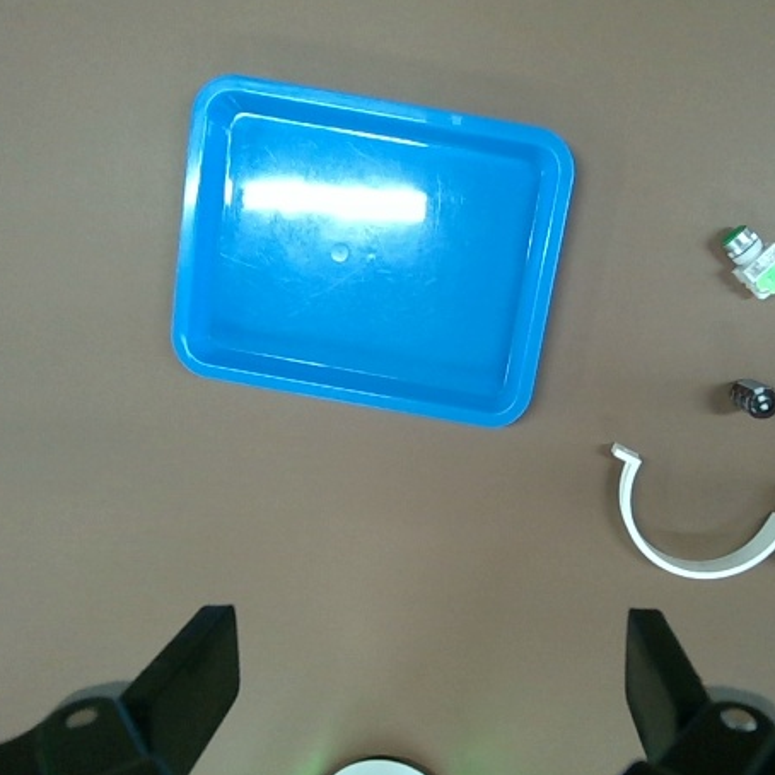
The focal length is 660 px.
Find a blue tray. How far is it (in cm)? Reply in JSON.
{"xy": [371, 243], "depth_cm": 60.5}
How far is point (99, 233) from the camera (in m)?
0.610
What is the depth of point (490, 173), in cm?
59.0
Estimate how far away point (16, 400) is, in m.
0.643
